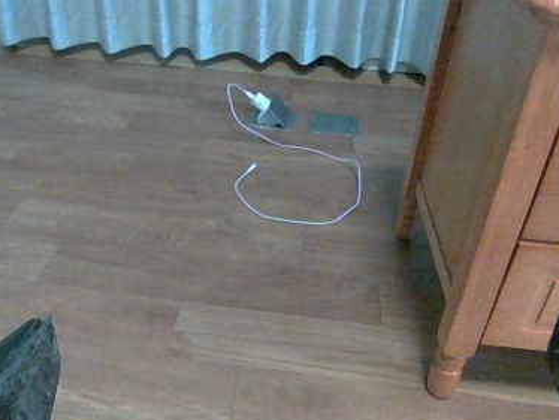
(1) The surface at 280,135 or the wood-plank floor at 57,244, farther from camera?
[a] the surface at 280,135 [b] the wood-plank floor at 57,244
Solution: a
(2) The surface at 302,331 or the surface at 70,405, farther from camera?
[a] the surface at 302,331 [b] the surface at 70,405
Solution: a
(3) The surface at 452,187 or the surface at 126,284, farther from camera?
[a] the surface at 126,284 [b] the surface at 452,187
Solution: a
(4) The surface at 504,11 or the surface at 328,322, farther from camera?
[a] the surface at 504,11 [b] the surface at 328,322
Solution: b
